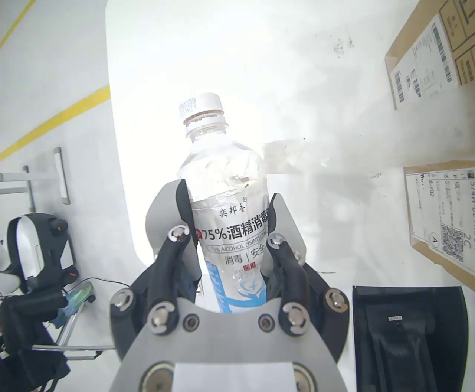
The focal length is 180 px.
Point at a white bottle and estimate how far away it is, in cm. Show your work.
Position in the image: (223, 173)
Endpoints: (193, 211), (266, 188)
Size in pixels = √((266 - 193)² + (211 - 188)²) = 77 px
Real size ≈ 5.1 cm
Distance from the camera = focal length · real size / size in pixels = 180 · 5.1 / 77 = 11.9 cm
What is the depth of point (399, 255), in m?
0.21
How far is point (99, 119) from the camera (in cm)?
116.0
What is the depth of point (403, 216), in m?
0.21
